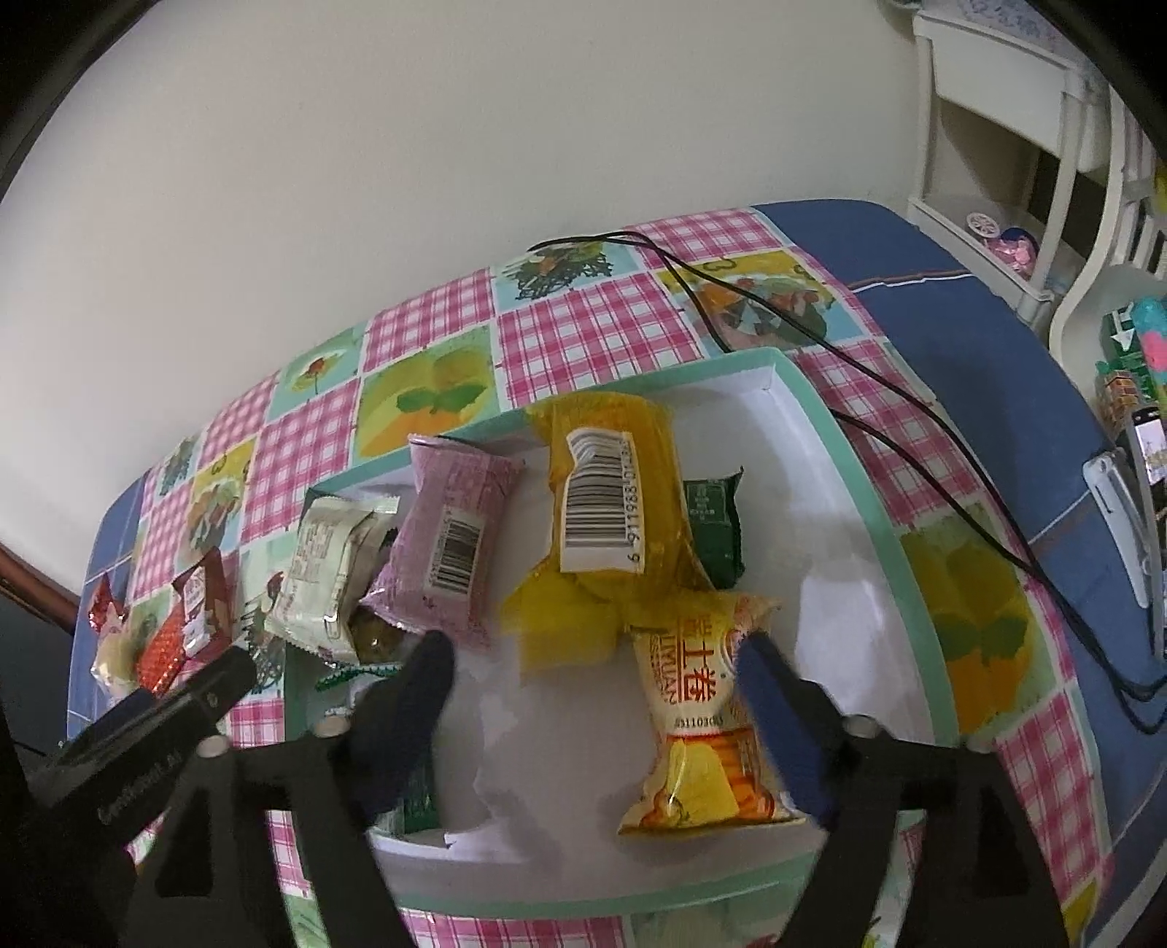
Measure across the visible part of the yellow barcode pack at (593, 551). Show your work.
Physical size ≈ 9.6 cm
Edges: (554, 398), (616, 640)
Size in pixels = √((616 - 554)² + (640 - 398)²) = 250 px
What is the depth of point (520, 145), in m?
0.288
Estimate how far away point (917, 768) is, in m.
0.050
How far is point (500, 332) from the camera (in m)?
0.304
